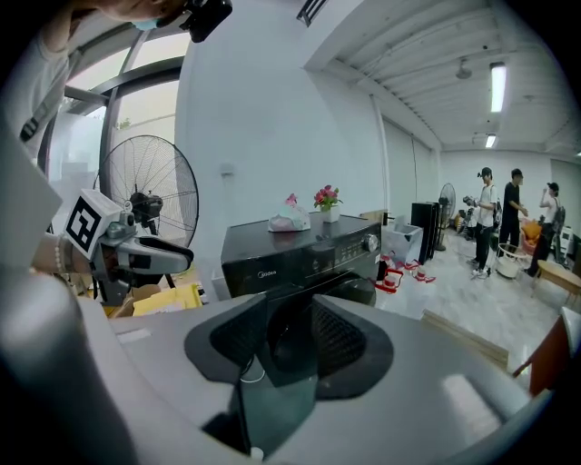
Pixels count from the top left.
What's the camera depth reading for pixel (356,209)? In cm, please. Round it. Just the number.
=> 144
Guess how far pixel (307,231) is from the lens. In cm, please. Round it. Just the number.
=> 49
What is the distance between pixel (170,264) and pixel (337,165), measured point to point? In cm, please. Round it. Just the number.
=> 145
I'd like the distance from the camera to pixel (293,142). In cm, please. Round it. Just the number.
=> 105
